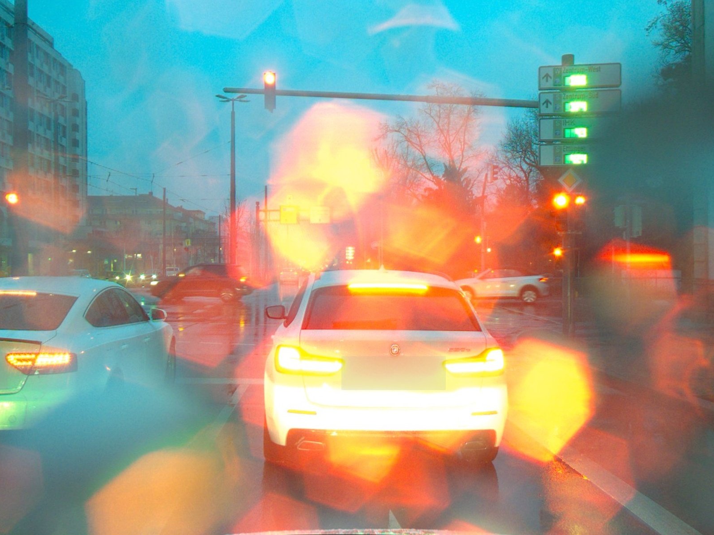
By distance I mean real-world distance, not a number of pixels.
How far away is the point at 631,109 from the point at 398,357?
13.2 m

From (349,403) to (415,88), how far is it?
207 cm

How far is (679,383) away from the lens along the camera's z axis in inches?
367

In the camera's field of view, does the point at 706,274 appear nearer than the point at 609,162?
No

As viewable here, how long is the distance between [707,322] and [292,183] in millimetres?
53881

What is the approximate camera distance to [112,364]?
5639 millimetres

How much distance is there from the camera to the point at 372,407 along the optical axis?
4.84m

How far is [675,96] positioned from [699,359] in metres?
6.82

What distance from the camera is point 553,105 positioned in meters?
16.4

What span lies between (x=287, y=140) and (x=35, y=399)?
212ft

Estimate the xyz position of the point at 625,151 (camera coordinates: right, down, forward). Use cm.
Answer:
(599, -247, 1621)

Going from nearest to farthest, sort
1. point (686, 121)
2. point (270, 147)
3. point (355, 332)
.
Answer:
point (355, 332)
point (686, 121)
point (270, 147)

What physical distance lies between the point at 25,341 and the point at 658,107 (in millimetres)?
14583

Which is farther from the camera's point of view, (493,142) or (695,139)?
(695,139)

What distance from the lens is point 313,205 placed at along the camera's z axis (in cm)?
6901

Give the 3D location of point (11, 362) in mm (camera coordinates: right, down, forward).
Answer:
(-2403, 628, 4959)

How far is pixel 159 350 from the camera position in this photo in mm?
7638

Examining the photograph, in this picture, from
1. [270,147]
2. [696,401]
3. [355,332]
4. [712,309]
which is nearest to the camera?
[355,332]

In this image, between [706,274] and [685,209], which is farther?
[706,274]

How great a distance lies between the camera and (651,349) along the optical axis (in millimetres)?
13193

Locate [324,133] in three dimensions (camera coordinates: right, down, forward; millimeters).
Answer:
(-3067, -12187, 68360)

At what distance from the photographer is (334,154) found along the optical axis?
225 feet

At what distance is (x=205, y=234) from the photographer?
48.5m
